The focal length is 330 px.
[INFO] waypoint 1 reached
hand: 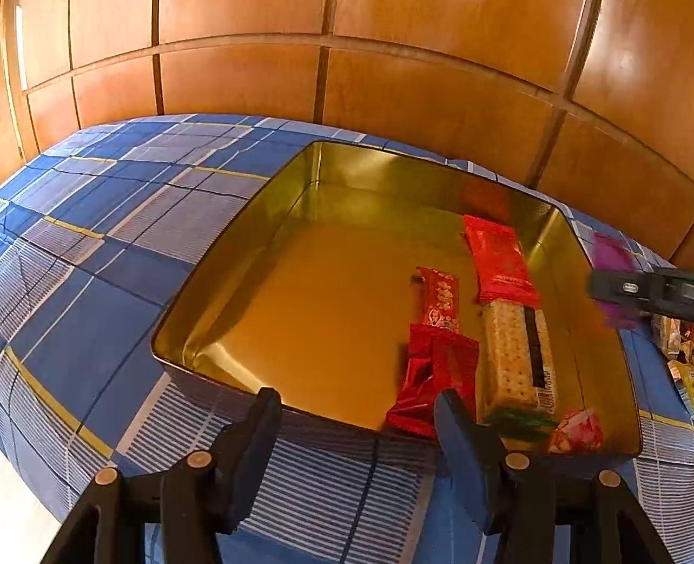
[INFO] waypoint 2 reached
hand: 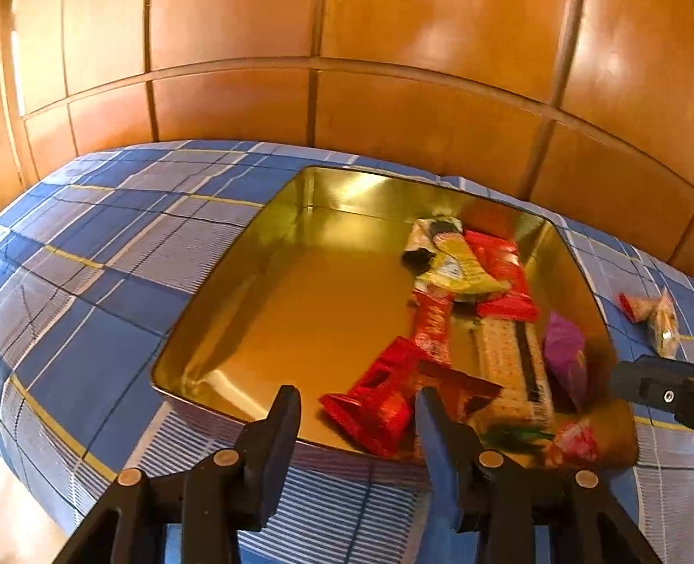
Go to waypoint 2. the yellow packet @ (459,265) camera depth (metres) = 0.258
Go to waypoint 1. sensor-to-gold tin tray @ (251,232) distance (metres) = 0.242
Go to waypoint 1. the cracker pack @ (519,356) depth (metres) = 0.195
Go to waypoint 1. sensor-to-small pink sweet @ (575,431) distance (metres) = 0.133
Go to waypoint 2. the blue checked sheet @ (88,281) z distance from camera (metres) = 0.268
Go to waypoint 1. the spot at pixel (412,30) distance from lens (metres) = 0.391
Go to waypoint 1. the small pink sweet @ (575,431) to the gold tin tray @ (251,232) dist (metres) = 0.250
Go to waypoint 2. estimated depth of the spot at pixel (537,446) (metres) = 0.166
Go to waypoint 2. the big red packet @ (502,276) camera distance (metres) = 0.279
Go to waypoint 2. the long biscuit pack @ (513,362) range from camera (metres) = 0.203
